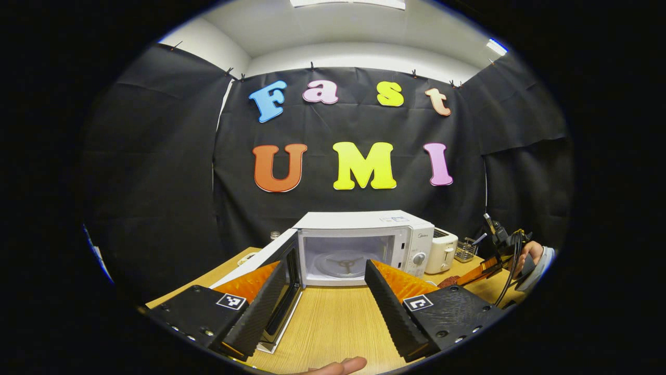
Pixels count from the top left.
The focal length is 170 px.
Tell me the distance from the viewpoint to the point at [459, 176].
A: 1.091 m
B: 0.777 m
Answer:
B: 0.777 m
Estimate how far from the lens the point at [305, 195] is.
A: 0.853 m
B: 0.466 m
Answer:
A: 0.853 m
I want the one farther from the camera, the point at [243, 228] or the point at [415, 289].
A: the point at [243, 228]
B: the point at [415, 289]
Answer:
A: the point at [243, 228]
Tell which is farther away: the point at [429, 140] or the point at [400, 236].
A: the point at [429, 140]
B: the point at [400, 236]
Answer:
A: the point at [429, 140]
